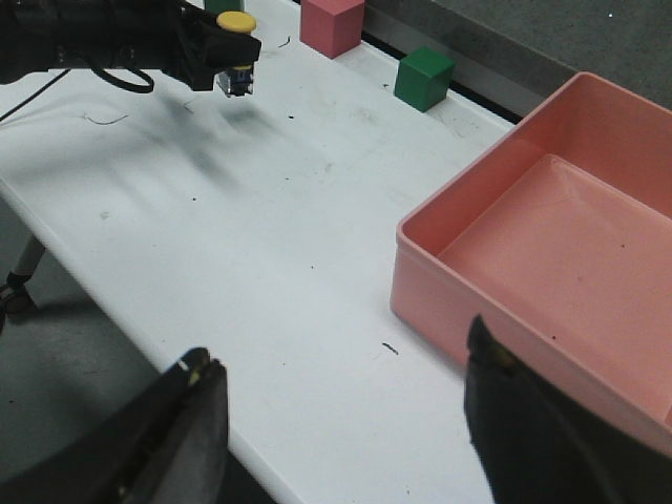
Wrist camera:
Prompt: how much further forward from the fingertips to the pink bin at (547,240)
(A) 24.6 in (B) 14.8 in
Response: (B) 14.8 in

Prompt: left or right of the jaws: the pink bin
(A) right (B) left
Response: (A) right

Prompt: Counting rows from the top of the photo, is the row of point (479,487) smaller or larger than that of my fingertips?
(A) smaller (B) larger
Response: (B) larger

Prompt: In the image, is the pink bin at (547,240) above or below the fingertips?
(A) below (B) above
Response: (B) above

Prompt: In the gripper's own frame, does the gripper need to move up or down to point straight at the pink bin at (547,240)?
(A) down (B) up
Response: (A) down

